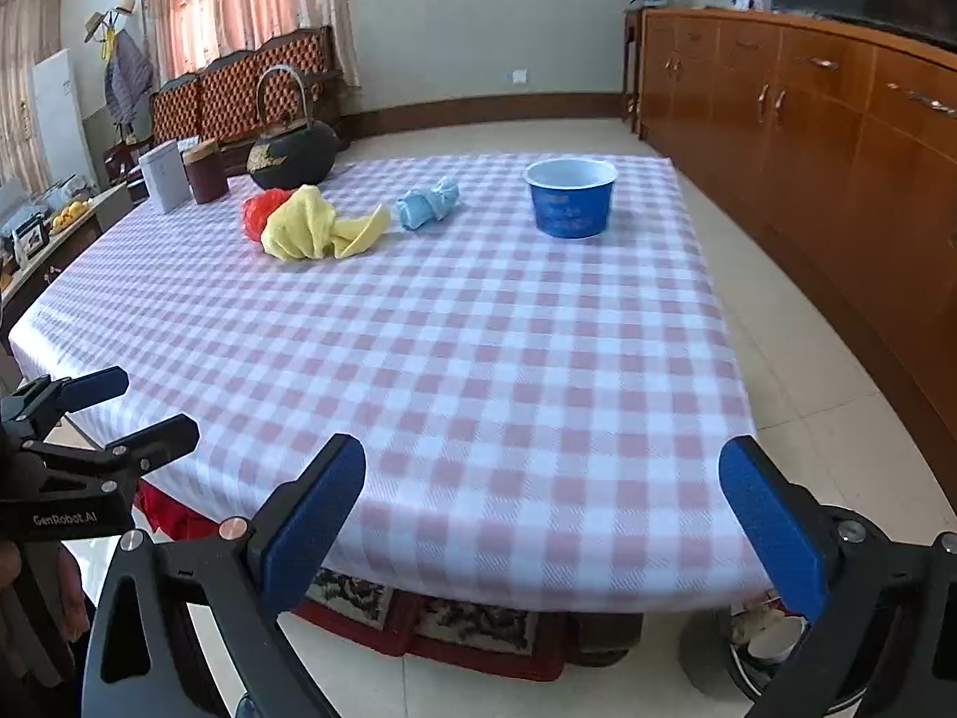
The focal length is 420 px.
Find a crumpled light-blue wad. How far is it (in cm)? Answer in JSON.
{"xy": [427, 204], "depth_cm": 38.4}
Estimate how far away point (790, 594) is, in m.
0.061
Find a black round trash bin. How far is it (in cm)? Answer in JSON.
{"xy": [764, 647], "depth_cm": 33.0}
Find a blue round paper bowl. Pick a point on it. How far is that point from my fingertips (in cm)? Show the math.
Where the fingertips would meet: pixel (544, 432), depth ≈ 12.9 cm
Blue round paper bowl: pixel (569, 198), depth ≈ 34.1 cm
Forward = object depth − fingertip depth = 34.1 − 12.9 = 21.2 cm
Right of the fingertips ≈ 2.3 cm
Down from the fingertips ≈ -13.3 cm
Total distance = √(forward² + right² + down²) = √(21.2² + 2.3² + (-13.3)²) = 25.1 cm
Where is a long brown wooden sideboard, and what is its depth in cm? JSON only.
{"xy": [882, 128], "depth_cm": 63.7}
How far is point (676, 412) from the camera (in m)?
0.217
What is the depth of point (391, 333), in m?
0.276
